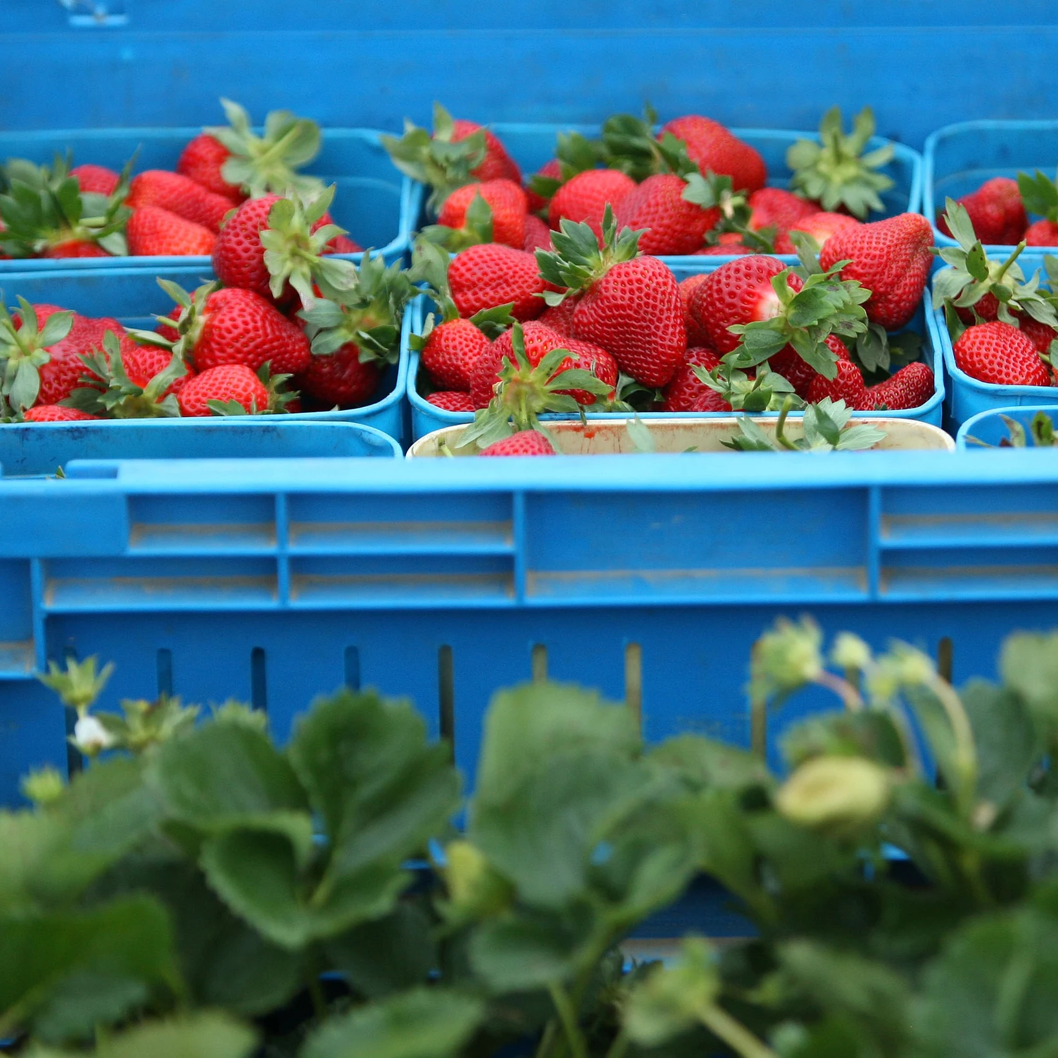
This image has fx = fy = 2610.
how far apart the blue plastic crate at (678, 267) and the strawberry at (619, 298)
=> 0.068 m
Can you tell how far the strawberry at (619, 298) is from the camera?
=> 0.885 m
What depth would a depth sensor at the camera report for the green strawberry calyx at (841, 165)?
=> 1.040 m
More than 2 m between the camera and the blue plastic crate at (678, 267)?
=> no
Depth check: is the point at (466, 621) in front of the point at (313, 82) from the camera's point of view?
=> yes
